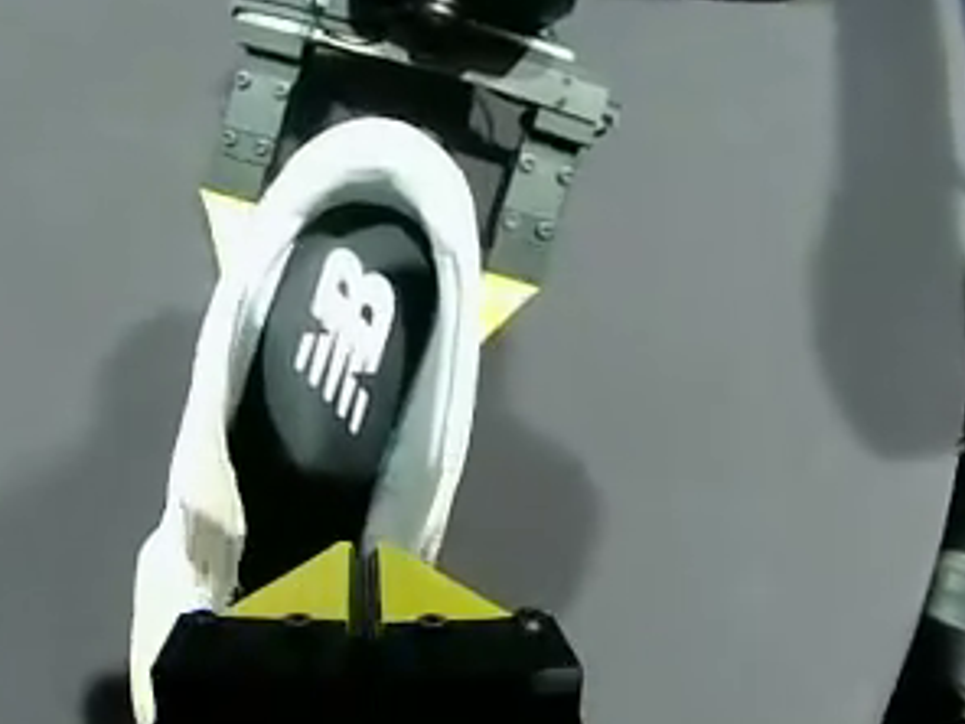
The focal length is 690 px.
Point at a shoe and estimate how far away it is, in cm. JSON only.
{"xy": [324, 432], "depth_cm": 24.0}
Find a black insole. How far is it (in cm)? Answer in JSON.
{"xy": [350, 317], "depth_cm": 24.4}
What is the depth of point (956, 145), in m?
0.322
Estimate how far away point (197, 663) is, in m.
0.080
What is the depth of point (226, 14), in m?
0.293
